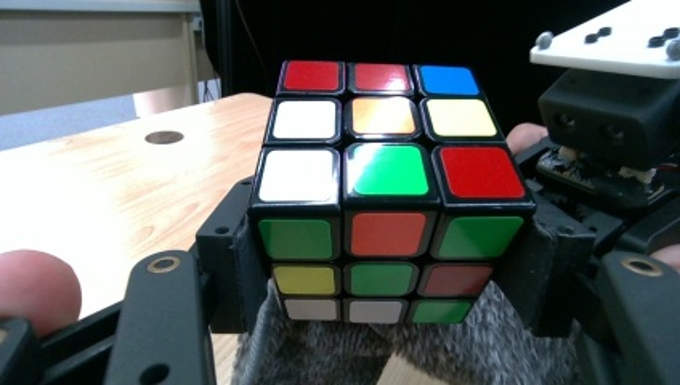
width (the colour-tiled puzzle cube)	6.0 cm
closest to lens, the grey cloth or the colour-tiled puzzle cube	The colour-tiled puzzle cube
